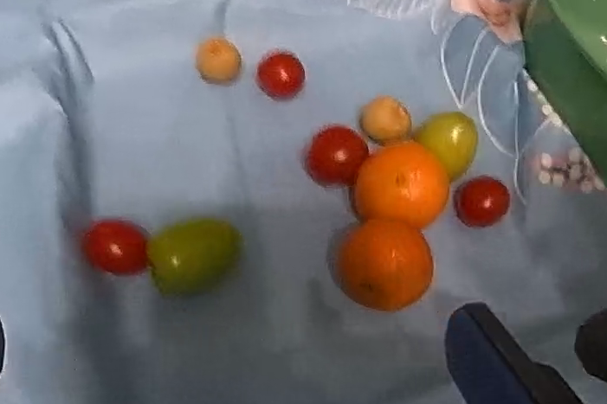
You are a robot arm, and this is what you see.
To slide the green fruit seen at (193,253) until it touches the orange seen at (385,257), which way, left or right, must the green fruit seen at (193,253) be pushed as seen in the image?
1. left
2. right
2
Does the green fruit seen at (193,253) lie within pixel columns 0 to width / 2?
1. no
2. yes
2
